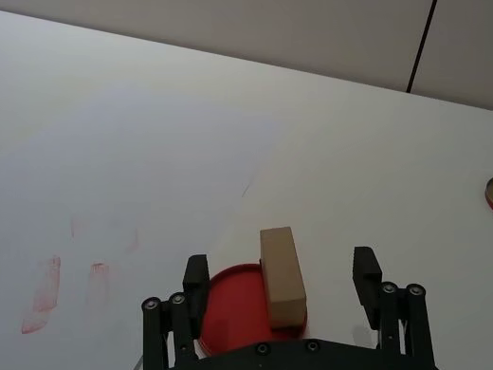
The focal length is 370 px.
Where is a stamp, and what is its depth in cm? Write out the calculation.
Pixel: (282, 276)
Endpoints: (264, 281), (301, 275)
Span in pixels = sqrt((301 - 264)^2 + (281 - 275)^2) = 37 px
True span ≈ 2.0 cm
Distance = focal length * true span / span in pixels = 370 * 2.0 / 37 = 20.0 cm
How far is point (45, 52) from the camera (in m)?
0.484
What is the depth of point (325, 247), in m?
0.266
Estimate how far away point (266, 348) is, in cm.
11.0
